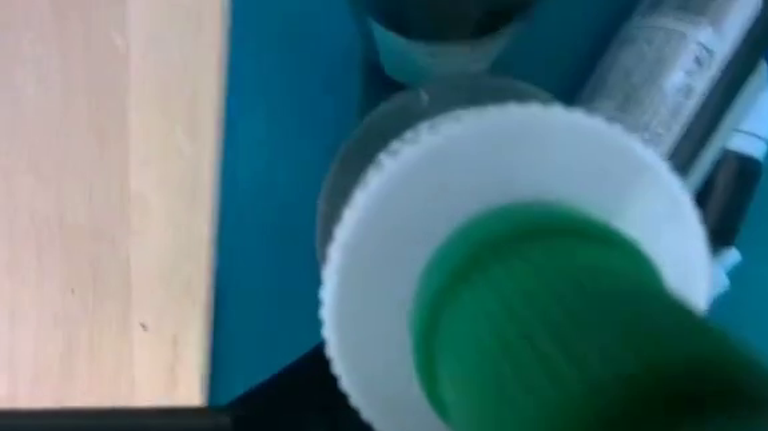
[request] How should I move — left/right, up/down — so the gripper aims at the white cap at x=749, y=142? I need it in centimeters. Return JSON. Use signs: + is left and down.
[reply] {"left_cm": -7.1, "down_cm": -4.0}
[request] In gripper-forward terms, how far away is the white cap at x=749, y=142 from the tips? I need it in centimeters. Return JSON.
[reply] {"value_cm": 1.4}
